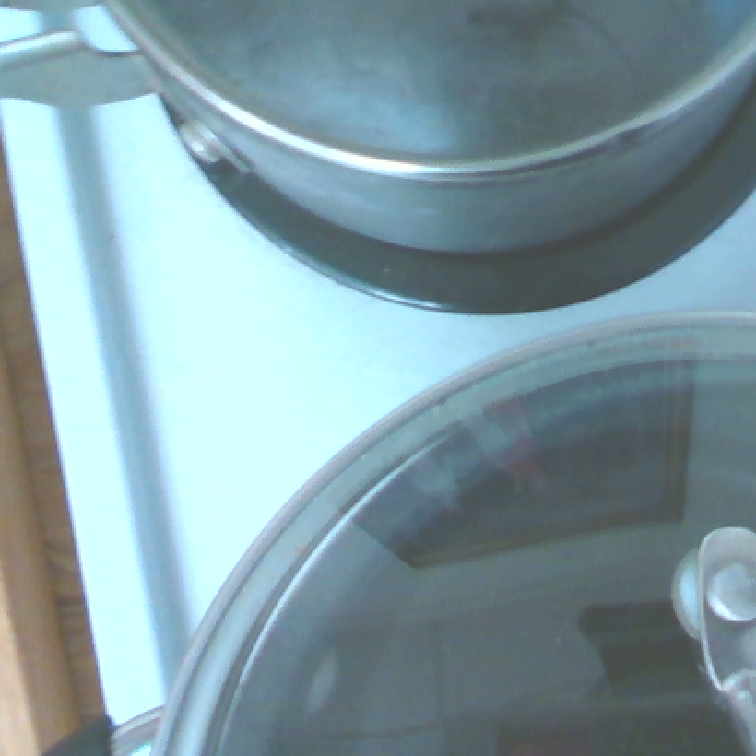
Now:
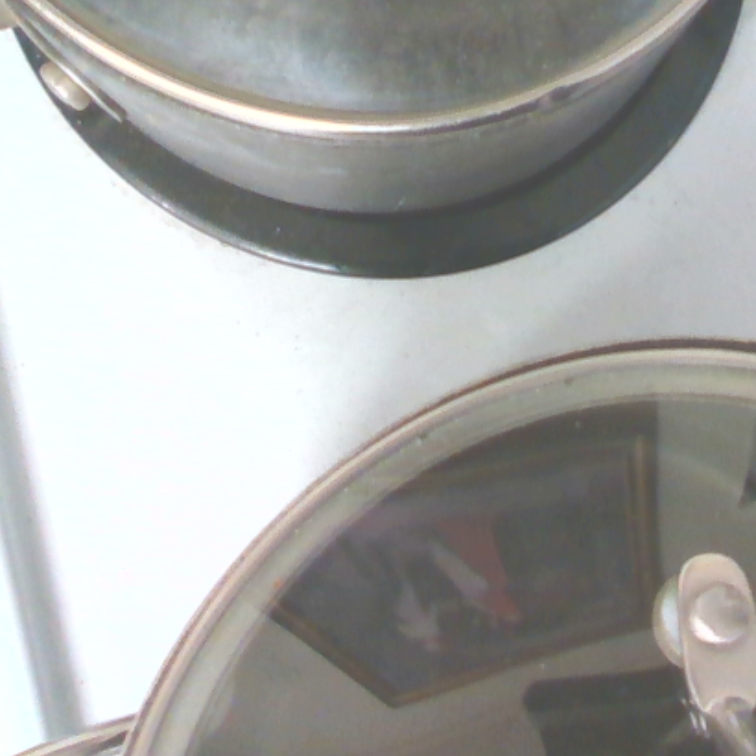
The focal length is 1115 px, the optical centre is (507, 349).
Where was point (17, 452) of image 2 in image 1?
[153, 469]
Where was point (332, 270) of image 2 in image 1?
[435, 307]
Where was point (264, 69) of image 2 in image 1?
[366, 120]
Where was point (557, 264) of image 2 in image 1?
[642, 301]
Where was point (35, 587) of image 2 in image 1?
[165, 592]
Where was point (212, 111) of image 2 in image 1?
[321, 157]
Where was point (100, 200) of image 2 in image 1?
[230, 245]
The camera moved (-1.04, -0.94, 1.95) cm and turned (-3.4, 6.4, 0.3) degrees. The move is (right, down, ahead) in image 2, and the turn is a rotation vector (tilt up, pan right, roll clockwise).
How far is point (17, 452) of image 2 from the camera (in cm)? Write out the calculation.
In image 1: (153, 469)
Lens distortion: small
Without the rotation = (153, 469) rotated by (3.4, -6.4, -0.3) degrees = (13, 408)
Shift in y = 408 - 452 = -44 px
Pixels from centre = 408 - 349 = 59 px
Depth = (focal length · move down - pixels from centre · move ahead) / shift = (1115 · (-0.94) - 59 · 1.95) / (-44) = (-1048.1 - 115.05) / (-44) = -1163.15 / (-44) = 26.4 cm
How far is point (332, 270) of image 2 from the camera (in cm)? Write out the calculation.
In image 1: (435, 307)
Lens distortion: small
Without the rotation = (435, 307) rotated by (3.4, -6.4, -0.3) degrees = (308, 240)
Shift in y = 240 - 270 = -30 px
Pixels from centre = 240 - 349 = -109 px
Depth = (focal length · move down - pixels from centre · move ahead) / shift = (1115 · (-0.94) - (-109) · 1.95) / (-30) = (-1048.1 - (-212.55)) / (-30) = -835.55 / (-30) = 27.9 cm
